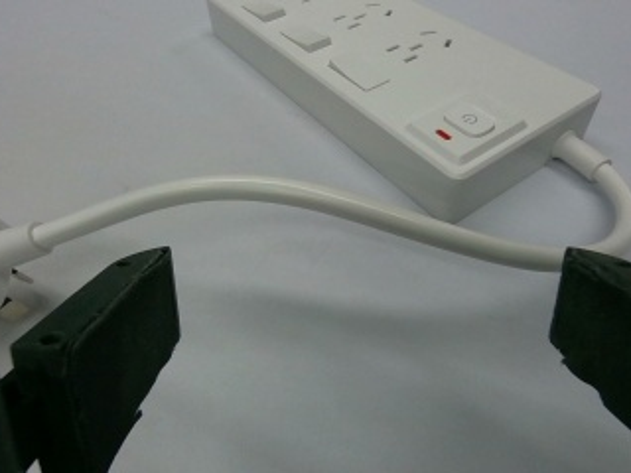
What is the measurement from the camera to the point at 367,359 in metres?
0.133

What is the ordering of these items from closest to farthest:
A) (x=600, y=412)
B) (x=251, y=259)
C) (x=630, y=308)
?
(x=630, y=308) → (x=600, y=412) → (x=251, y=259)

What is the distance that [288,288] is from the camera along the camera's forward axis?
151mm

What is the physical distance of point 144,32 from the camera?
0.291m

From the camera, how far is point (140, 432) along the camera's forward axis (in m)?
0.124

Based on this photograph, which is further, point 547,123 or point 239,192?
point 547,123

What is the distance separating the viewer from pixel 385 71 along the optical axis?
0.191 m

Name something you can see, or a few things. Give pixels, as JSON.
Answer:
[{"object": "cord", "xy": [302, 202]}]

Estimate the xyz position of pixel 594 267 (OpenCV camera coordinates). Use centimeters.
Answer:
(5.4, 0.6, 8.1)

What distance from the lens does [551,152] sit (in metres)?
0.177

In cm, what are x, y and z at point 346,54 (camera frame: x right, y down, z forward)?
(1.5, -8.7, 20.3)

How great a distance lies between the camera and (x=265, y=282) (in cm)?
15.4

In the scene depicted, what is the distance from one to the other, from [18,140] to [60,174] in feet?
0.143

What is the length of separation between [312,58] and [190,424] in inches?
6.48

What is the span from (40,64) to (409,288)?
0.894 ft

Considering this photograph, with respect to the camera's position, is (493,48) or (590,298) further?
(493,48)

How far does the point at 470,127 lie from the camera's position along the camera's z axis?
158 millimetres

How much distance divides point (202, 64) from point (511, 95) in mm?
177
